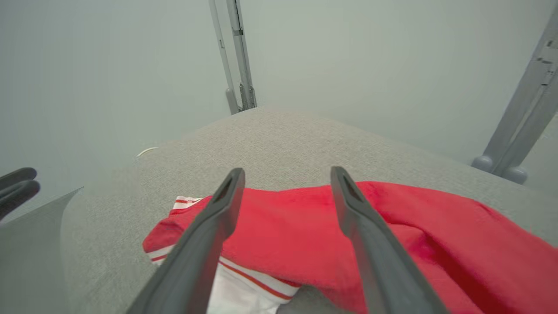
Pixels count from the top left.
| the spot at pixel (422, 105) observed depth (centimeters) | 55 |
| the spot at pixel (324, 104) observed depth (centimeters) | 77 |
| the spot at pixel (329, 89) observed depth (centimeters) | 73 |
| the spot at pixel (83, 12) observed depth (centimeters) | 64 |
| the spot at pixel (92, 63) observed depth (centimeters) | 71 |
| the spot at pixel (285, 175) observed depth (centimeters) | 31 |
